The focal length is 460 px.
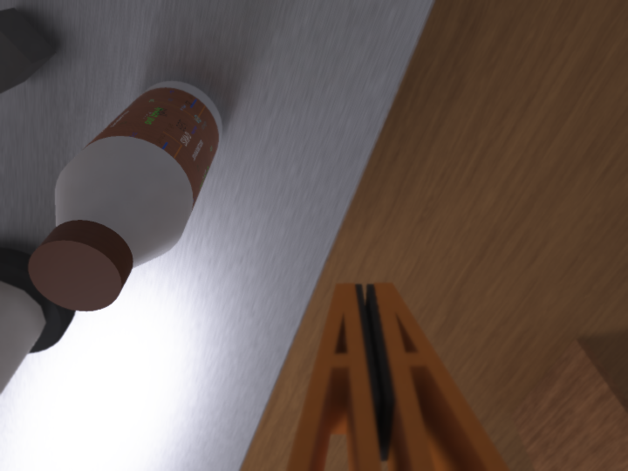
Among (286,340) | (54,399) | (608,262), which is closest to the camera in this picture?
(286,340)

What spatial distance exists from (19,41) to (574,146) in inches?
42.30

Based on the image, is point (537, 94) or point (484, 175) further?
point (484, 175)

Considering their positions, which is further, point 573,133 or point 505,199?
point 505,199

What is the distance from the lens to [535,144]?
101.9cm

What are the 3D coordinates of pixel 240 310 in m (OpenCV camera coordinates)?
(-0.058, 0.059, 0.368)

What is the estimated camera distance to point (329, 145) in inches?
11.67

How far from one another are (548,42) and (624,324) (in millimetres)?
859

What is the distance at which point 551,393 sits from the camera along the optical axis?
136.9 centimetres

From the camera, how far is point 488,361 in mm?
1383

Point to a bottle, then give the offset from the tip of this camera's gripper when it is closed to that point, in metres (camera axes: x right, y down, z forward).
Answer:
(126, 196), offset (-0.080, -0.030, 0.076)

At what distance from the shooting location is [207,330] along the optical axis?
0.379 meters

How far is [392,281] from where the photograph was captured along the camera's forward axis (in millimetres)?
1213

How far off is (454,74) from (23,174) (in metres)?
0.841

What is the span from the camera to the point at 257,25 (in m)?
0.258

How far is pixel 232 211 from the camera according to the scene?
0.320 metres

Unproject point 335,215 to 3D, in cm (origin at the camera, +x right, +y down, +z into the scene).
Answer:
(1.5, -1.4, 32.4)
